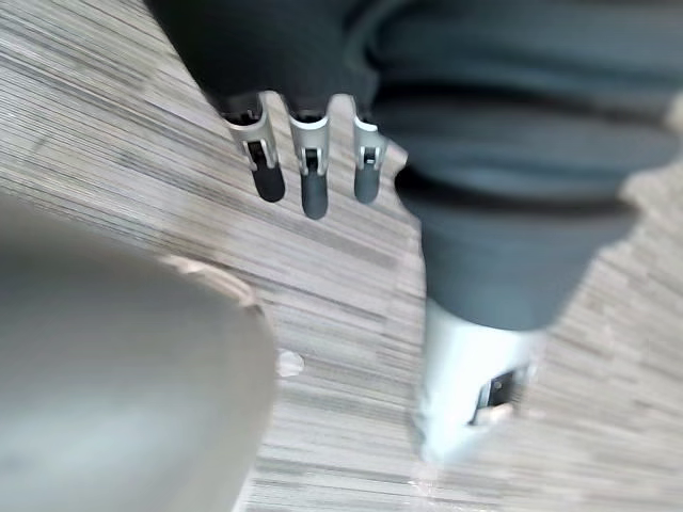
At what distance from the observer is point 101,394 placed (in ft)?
0.330

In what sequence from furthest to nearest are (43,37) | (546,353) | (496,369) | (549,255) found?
(546,353) → (43,37) → (496,369) → (549,255)

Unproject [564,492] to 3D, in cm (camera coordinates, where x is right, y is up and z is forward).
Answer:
(57.8, -62.1, 88.0)

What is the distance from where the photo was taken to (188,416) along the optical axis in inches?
5.21

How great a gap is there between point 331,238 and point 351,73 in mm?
577

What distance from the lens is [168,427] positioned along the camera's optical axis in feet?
0.401

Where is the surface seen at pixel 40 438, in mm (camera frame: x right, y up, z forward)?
(-87, -49, 89)

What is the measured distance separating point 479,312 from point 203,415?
0.126 m

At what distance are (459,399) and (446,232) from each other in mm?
130

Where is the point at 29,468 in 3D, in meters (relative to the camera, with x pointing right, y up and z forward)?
(-0.091, -0.058, 0.089)

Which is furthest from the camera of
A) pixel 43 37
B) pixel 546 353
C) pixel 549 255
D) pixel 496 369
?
pixel 546 353

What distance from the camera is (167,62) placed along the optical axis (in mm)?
536

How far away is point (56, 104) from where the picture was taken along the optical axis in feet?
1.536

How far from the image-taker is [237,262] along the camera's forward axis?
1.833 ft

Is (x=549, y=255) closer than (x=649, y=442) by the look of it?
Yes

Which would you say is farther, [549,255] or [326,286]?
[326,286]

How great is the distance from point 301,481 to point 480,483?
1.487 ft

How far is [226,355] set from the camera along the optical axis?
17.2 centimetres

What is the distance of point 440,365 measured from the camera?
6.57 inches

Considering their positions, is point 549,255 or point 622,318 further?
point 622,318

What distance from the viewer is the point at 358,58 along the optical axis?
61 millimetres

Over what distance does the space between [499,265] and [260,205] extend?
541 mm

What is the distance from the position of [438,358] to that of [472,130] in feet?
0.422
